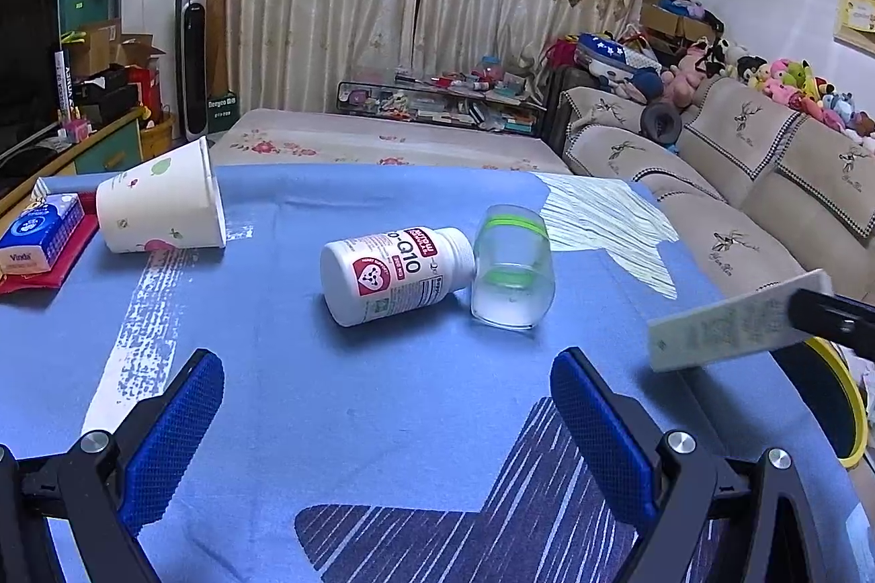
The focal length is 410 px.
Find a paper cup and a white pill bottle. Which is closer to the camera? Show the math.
Paper cup: pixel (167, 202), depth: about 23.6 cm
White pill bottle: pixel (398, 271), depth: about 21.4 cm
Compare the depths: 21.4 < 23.6
Closer: white pill bottle
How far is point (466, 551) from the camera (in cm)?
12.8
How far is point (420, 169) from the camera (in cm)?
35.9
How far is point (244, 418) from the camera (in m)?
0.17
